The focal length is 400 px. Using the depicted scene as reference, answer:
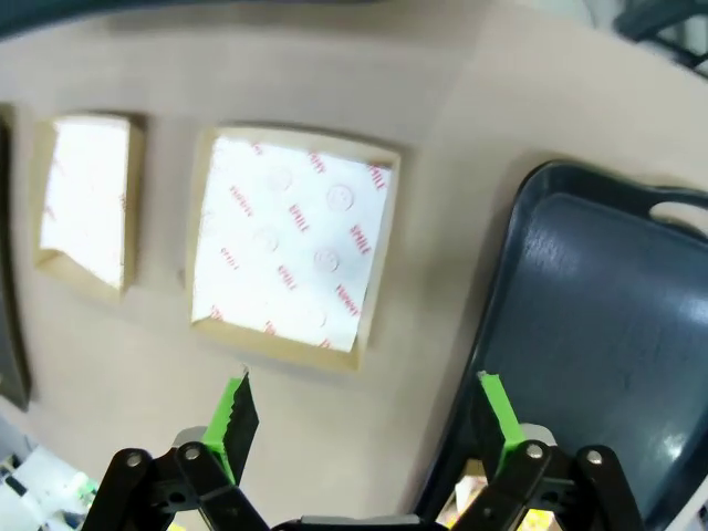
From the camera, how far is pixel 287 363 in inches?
11.82

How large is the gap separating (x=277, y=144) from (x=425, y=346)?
0.172 metres

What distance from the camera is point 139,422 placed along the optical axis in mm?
358

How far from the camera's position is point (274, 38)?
0.773 ft

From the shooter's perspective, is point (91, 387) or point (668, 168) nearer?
point (668, 168)

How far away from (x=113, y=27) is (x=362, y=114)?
0.775ft

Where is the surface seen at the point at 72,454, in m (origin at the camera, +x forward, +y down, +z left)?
(0.417, 0.250, 0.399)

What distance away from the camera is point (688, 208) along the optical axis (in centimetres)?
21.3

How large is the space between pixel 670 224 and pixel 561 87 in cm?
12.1

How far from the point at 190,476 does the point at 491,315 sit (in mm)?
212

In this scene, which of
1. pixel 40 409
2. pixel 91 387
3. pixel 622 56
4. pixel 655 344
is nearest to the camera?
pixel 622 56

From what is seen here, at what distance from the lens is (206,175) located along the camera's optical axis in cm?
26.7

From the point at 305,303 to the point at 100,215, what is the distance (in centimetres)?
19.6

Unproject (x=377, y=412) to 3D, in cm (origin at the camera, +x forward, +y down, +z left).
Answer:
(29.8, 10.6, -1.4)

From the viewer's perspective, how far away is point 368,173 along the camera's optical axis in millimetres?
250

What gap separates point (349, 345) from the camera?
0.286m

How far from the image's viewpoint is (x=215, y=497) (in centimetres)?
7.5

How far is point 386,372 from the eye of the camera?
0.288m

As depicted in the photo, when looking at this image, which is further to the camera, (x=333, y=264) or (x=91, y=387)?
(x=91, y=387)

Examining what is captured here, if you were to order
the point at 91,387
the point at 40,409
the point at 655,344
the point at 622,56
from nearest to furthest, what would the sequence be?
the point at 622,56
the point at 655,344
the point at 91,387
the point at 40,409

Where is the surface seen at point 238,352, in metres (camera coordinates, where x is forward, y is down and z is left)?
(0.306, 0.062, 0.096)

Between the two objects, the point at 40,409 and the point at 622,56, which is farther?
the point at 40,409

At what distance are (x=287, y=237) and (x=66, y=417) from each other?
1.315 feet
